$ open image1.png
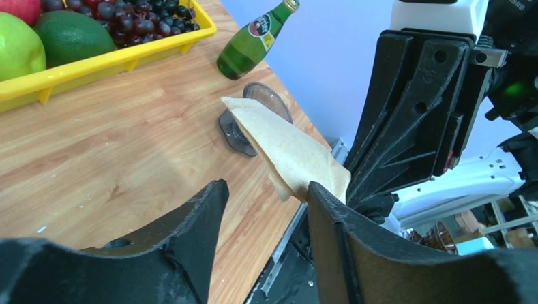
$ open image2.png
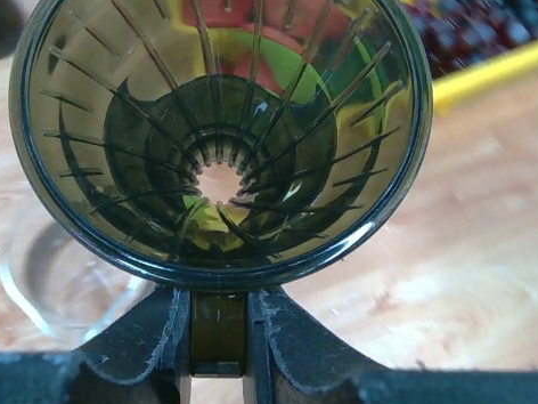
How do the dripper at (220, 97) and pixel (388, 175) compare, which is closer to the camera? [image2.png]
pixel (388, 175)
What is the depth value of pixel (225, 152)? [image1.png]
47.8 centimeters
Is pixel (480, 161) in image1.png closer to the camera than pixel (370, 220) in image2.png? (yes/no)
no
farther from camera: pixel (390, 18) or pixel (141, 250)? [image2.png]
pixel (390, 18)
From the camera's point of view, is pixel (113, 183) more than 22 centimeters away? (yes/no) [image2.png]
no
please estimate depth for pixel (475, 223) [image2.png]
41.6 centimeters
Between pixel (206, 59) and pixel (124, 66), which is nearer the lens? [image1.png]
pixel (124, 66)
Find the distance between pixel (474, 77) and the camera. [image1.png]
19.0 centimeters
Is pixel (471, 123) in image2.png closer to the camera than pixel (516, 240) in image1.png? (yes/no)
yes
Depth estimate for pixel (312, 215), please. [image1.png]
12.9 centimeters
